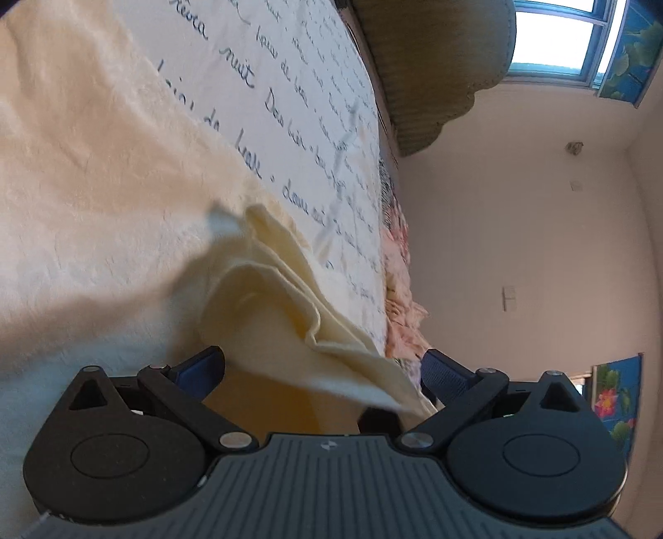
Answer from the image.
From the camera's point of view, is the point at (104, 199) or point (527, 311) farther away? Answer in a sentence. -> Looking at point (527, 311) and the point at (104, 199), the one further back is point (527, 311).
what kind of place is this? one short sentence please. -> it looks like a bedroom, with the gripper over a bed.
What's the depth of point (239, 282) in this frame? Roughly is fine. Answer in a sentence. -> The z-distance from the camera to point (239, 282) is 5 inches.
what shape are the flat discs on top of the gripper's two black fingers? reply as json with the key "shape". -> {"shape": "round"}
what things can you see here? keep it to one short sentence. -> a cream cloth, a white sheet with cursive writing, a tan headboard, some pinkish fabric, a window, floral hangings and a black gripper.
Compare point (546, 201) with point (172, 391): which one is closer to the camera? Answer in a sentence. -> Of point (172, 391) and point (546, 201), the one nearer the lens is point (172, 391).
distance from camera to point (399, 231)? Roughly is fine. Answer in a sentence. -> The depth at point (399, 231) is 47 inches.
